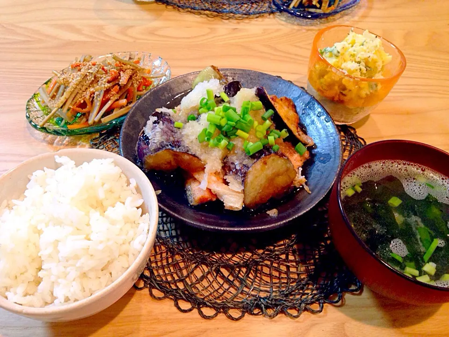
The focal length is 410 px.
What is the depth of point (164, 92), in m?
0.42
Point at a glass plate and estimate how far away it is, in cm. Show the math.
Location: (56, 130)
Endpoints: (34, 127), (166, 61)
Size in pixels = sqrt((166 - 34)**2 + (127 - 61)**2) = 148 px
Physical size ~ 15.8 cm
Depth = focal length * physical size / size in pixels = 410 * 15.8 / 148 = 43.8 cm
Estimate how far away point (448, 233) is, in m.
0.30
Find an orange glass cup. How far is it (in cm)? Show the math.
Location: (346, 86)
Endpoints: (309, 64), (387, 92)
Size in pixels = sqrt((387 - 309)**2 + (92 - 64)**2) = 83 px
Physical size ~ 8.5 cm
Depth = focal length * physical size / size in pixels = 410 * 8.5 / 83 = 42.0 cm
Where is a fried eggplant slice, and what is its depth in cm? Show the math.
Location: (165, 147)
Endpoints: (144, 127), (192, 173)
Size in pixels = sqrt((192 - 144)**2 + (173 - 127)**2) = 66 px
Physical size ~ 6.0 cm
Depth = focal length * physical size / size in pixels = 410 * 6.0 / 66 = 37.3 cm
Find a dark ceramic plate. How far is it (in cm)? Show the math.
Location: (215, 211)
Endpoints: (121, 145), (338, 164)
Size in pixels = sqrt((338 - 121)**2 + (164 - 145)**2) = 218 px
Physical size ~ 20.1 cm
Depth = focal length * physical size / size in pixels = 410 * 20.1 / 218 = 37.8 cm
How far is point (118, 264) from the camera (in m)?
0.28
